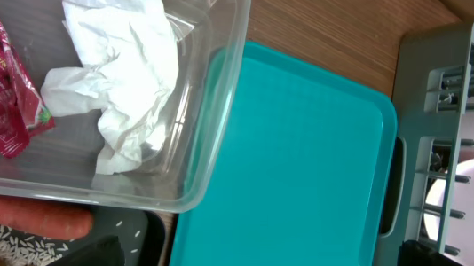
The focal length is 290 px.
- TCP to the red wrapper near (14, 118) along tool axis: 5 inches
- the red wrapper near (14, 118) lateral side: left
